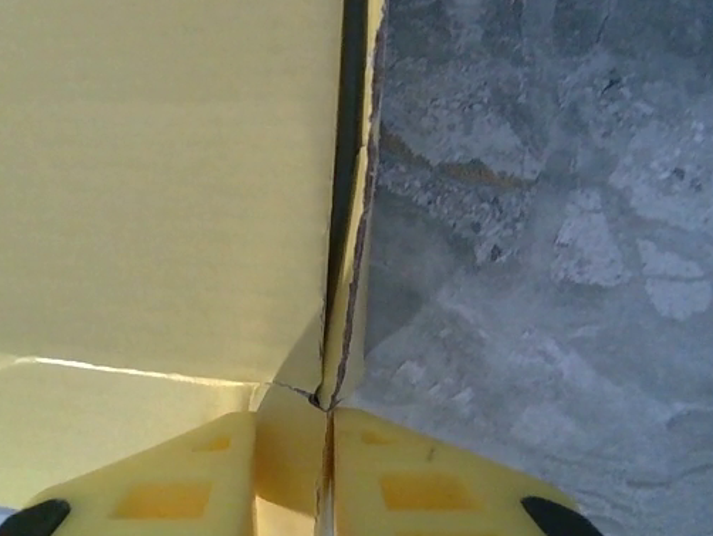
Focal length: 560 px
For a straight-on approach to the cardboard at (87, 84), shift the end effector 0.042 metres to the left and 0.051 metres up.
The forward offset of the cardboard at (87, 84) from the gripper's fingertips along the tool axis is 0.045 metres.
